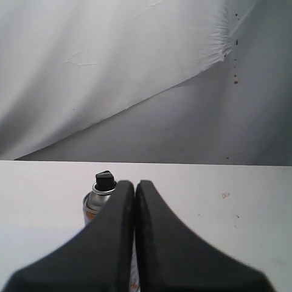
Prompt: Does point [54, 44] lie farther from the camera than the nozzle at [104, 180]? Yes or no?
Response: Yes.

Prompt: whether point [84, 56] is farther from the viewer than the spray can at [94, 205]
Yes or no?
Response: Yes.

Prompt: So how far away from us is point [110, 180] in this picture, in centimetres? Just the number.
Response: 36.6

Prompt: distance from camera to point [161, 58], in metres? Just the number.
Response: 0.953

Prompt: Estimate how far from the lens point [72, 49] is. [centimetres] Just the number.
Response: 95.6

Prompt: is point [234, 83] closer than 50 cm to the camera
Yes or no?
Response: No.

